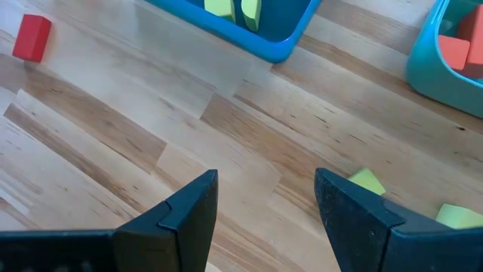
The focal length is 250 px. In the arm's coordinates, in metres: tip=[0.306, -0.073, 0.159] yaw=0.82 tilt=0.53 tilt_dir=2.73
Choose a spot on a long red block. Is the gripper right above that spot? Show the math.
Long red block: at (470, 26)
Where the gripper would land: (284, 173)
Offset right in the picture: about 0.183 m
Offset up in the picture: about 0.144 m
Picture right, in the arm's axes = (cos(yaw), sin(yaw)) = (cos(0.82), sin(0.82)) = (0.682, 0.731)
Picture up, in the arm's axes = (-sin(yaw), cos(yaw)) = (-0.731, 0.682)
Move = offset right * picture right + offset up * picture up = 0.183 * (0.682, 0.731) + 0.144 * (-0.731, 0.682) = (0.020, 0.232) m
Target = tip + move = (0.306, -0.073) + (0.020, 0.232) = (0.326, 0.159) m
Distance to move = sqrt(0.020^2 + 0.232^2) = 0.233 m
Lined up (within 0.02 m)? 0.233 >= 0.02, so no
